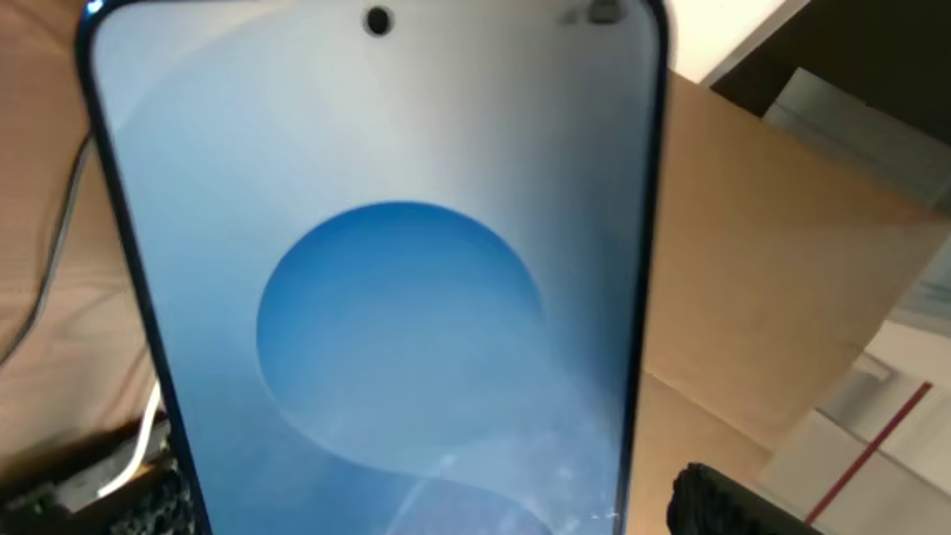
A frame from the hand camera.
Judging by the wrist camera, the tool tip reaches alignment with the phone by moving up.
